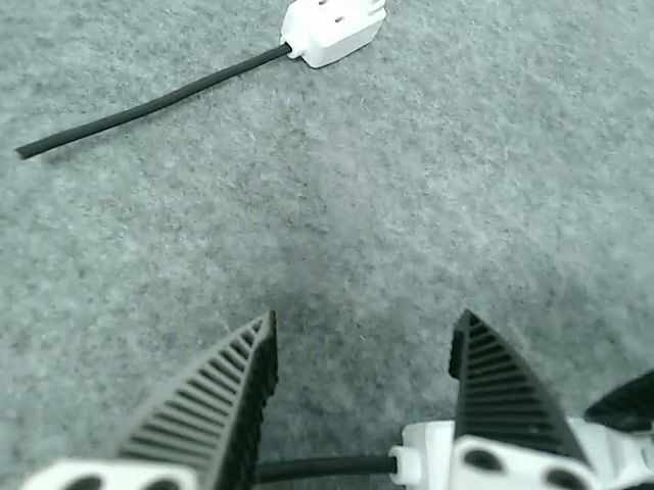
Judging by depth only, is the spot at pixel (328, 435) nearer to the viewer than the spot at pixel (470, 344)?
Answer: No.
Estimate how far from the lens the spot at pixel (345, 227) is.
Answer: ~19.8cm.
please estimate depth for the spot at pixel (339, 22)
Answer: ~22.0cm.
